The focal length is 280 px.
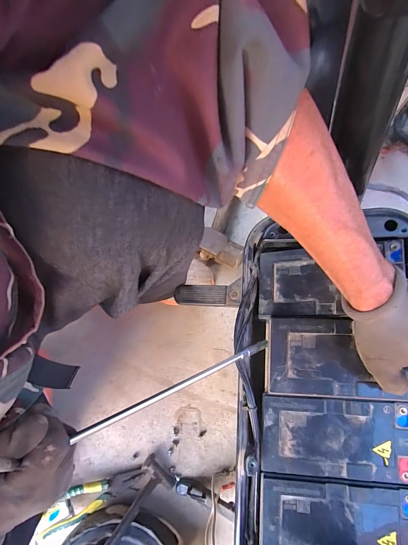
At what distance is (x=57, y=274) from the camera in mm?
189

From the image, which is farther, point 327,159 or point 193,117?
point 327,159

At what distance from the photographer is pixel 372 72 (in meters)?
0.213

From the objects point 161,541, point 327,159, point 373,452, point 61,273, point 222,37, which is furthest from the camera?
point 161,541

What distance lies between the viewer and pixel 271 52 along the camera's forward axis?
0.569 ft

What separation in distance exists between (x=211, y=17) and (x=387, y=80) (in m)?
0.138

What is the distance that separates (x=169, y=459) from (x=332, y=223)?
1.733ft

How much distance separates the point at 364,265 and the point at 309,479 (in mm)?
271

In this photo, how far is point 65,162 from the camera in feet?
0.496

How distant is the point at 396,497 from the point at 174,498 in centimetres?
39.8

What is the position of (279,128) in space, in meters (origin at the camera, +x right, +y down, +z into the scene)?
(0.054, -0.093, 0.200)

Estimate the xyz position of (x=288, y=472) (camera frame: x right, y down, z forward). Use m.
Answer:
(0.107, 0.253, 0.298)

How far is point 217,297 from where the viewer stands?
0.456 meters

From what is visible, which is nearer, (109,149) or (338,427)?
(109,149)

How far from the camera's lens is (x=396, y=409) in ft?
0.950

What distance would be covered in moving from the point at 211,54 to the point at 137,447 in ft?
1.971

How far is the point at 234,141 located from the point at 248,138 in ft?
0.054

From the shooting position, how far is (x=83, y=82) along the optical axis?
13.2 cm

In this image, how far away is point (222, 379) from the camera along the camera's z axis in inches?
21.48

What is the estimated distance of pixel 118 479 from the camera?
491 millimetres

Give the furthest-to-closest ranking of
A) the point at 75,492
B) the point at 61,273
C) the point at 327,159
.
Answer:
the point at 75,492 > the point at 327,159 > the point at 61,273

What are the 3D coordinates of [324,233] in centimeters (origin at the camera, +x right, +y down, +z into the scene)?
(10.4, -3.0, 23.1)

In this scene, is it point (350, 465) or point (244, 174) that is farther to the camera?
point (350, 465)
